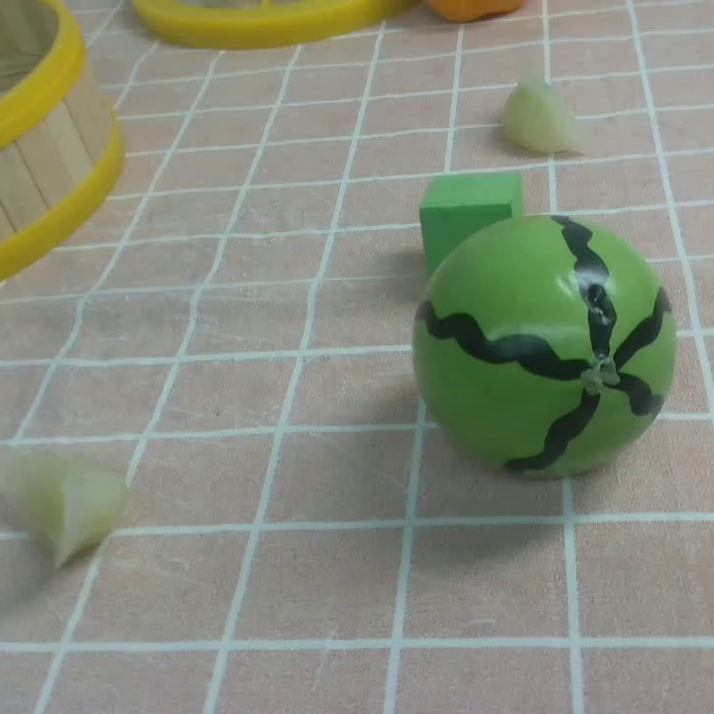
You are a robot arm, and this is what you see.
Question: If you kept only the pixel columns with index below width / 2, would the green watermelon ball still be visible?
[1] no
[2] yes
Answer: 1

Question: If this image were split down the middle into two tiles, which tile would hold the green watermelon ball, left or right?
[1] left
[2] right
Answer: 2

